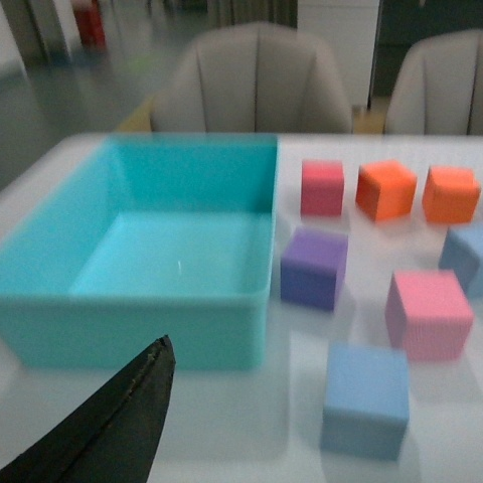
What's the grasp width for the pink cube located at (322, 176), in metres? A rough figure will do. The physical width of the pink cube located at (322, 176) comes out to 0.06 m.
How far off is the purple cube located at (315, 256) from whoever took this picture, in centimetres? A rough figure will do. The estimated depth of the purple cube located at (315, 256) from the camera is 40 cm.
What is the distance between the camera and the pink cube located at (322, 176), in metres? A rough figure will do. The camera sees the pink cube located at (322, 176) at a depth of 0.55 m.
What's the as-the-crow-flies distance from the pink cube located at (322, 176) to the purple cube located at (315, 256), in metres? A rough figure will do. Taking depth into account, the pink cube located at (322, 176) and the purple cube located at (315, 256) are 0.18 m apart.
